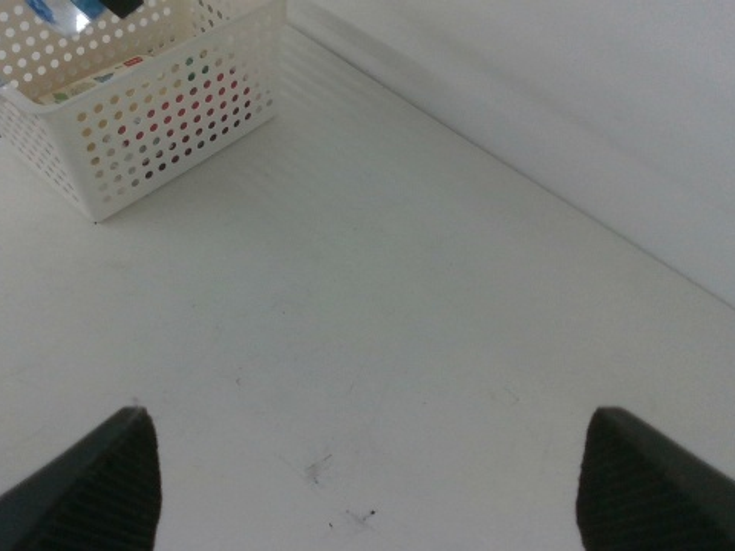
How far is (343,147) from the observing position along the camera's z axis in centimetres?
71.6

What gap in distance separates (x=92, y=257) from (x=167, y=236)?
6.8cm

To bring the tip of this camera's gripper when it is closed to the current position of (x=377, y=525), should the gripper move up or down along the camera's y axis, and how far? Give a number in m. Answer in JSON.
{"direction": "down", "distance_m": 0.144}

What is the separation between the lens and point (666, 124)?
587mm

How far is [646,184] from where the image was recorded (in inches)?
24.97

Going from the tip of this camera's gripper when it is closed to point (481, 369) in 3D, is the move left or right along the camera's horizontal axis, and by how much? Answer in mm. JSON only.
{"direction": "right", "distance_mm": 92}

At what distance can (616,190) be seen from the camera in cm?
66.2

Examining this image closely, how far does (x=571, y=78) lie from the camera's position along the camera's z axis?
62.5 centimetres

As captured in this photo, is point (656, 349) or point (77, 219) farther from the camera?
point (77, 219)

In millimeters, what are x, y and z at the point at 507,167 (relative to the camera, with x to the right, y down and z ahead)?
(143, -110, 715)

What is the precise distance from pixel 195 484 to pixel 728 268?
1.587ft

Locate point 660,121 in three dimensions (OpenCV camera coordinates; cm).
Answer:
(24.2, -12.8, 59.0)

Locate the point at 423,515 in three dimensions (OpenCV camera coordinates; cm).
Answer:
(4.0, 17.0, 49.7)

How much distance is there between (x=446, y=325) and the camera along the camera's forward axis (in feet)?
1.950

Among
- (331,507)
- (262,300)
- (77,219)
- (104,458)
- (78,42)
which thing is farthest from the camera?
(78,42)

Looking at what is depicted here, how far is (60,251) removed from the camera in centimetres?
61.1

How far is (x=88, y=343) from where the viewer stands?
1.830 feet

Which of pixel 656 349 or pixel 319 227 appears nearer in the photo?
pixel 656 349

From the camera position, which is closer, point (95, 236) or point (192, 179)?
point (95, 236)

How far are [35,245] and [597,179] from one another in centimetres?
52.4

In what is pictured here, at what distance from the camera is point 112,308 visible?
1.902ft

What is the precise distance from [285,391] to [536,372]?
20.5 centimetres

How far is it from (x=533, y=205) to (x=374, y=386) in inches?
10.18

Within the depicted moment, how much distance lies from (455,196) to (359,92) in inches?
7.05

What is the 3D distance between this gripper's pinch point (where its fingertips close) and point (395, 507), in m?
0.402

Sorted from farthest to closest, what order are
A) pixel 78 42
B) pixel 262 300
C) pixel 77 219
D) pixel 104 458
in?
pixel 78 42, pixel 77 219, pixel 262 300, pixel 104 458

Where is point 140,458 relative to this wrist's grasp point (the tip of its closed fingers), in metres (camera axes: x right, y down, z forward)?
(-0.036, -0.003, -0.013)
